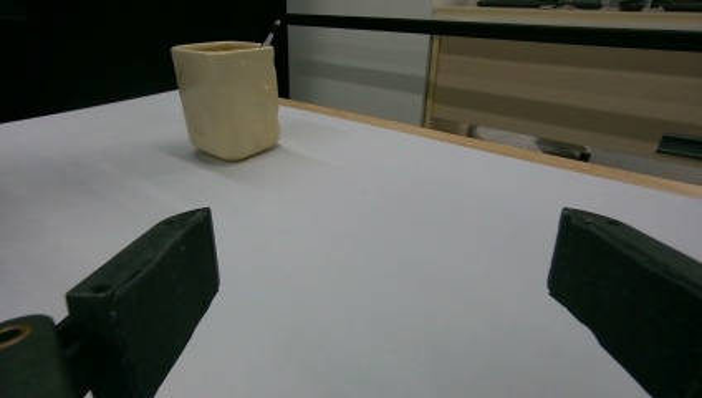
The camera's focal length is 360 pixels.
What's the actual width across the cup?
A) 7 inches
B) 4 inches
C) 12 inches
B)
The cup — depth?
A) 13 inches
B) 25 inches
A)
